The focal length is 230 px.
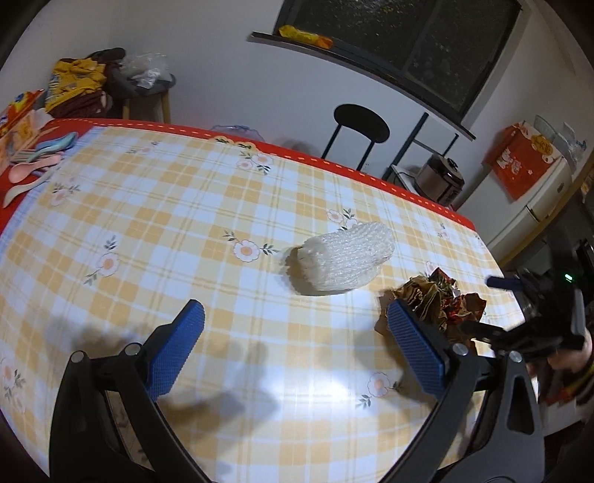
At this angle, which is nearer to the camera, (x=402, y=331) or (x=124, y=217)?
(x=402, y=331)

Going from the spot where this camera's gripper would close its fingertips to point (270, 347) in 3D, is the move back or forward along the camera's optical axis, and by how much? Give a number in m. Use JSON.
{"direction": "forward", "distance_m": 0.070}

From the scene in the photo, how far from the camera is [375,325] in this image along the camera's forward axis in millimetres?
250

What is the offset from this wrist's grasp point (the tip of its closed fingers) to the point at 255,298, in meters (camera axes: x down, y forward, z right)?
(0.027, 0.097, -0.043)

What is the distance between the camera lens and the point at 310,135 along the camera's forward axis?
116.0 centimetres

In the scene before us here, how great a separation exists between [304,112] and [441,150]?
0.993m

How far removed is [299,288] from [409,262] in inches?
7.89

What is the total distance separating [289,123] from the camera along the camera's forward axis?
109.0 cm

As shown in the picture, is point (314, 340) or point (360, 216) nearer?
point (314, 340)

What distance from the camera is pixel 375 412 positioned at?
180 mm

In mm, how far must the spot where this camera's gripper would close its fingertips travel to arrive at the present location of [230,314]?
109

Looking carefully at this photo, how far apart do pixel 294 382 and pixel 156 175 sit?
0.323 metres

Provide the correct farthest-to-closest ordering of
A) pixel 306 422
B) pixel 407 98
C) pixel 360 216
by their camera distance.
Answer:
pixel 407 98 → pixel 360 216 → pixel 306 422

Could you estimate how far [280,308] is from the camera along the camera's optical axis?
230 millimetres

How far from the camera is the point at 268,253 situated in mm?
267

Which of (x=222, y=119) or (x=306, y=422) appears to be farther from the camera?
(x=222, y=119)

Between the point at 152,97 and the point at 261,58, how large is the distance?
0.531m

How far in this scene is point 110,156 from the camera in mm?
273

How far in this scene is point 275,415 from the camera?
15.8 centimetres

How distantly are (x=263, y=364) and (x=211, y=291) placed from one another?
3.50 inches

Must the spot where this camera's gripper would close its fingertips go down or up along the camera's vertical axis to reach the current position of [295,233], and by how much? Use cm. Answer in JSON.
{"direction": "up", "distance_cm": 4.1}

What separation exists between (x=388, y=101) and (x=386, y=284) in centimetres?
114.6

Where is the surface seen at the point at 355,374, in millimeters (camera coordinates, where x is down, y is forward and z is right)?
(143, 205, 61)

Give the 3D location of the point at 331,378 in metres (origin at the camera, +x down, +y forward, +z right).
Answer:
(0.140, 0.196, 0.034)

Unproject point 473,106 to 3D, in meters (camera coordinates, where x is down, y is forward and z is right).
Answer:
(-0.950, 1.065, 1.268)

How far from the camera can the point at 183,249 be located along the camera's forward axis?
233mm

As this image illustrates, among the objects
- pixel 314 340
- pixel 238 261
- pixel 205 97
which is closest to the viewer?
pixel 314 340
